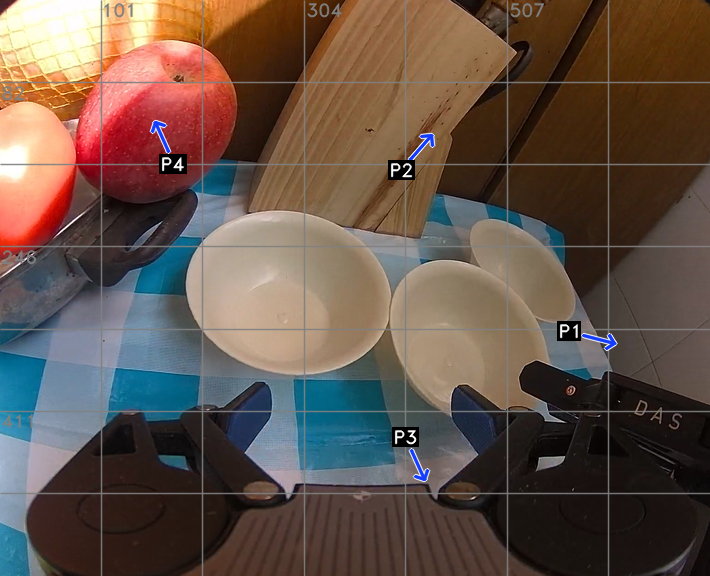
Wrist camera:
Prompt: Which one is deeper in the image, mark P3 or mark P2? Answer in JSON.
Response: {"value": "mark P2"}

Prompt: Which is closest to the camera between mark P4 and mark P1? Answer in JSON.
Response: {"value": "mark P4"}

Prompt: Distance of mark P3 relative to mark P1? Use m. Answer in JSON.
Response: {"value_m": 0.568}

